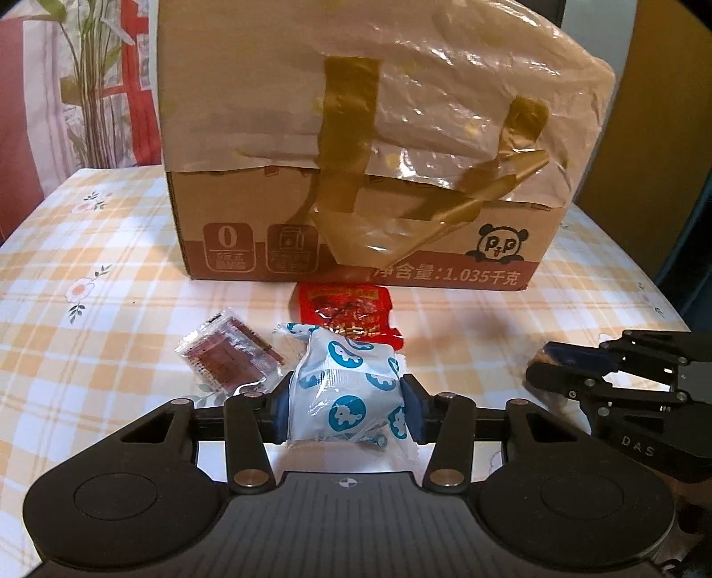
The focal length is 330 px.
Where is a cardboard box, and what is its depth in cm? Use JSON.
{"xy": [365, 147], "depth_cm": 17.5}
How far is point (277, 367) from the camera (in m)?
0.196
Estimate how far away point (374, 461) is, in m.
0.162
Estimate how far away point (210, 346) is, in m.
0.200
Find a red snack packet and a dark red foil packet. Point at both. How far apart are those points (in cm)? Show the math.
Red snack packet: pixel (349, 311), depth: about 22.5 cm
Dark red foil packet: pixel (227, 351), depth: about 19.8 cm
Offset across the image: about 8.1 cm
Depth offset = 22.5 - 19.8 = 2.7 cm
Straight-line distance = sqrt(offset across the image^2 + depth offset^2) = sqrt(8.1^2 + 2.7^2) = 8.5 cm
